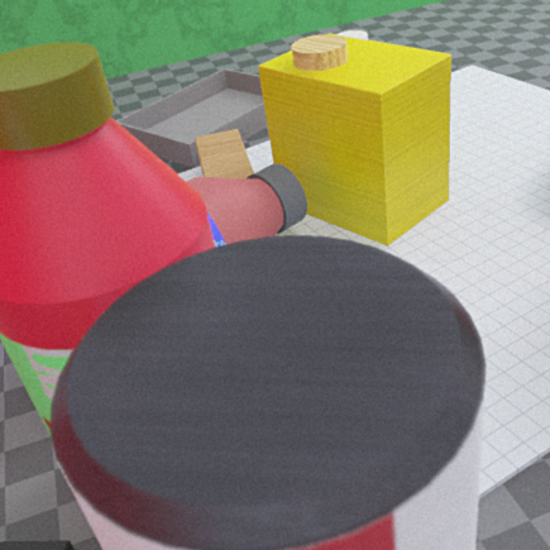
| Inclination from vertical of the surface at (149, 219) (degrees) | 32 |
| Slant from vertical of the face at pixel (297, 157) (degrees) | 0 |
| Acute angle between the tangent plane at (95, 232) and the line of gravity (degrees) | 32 |
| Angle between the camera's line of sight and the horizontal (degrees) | 35 |
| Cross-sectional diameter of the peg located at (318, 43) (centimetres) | 2.5 |
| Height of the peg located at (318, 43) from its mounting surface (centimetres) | 0.8 |
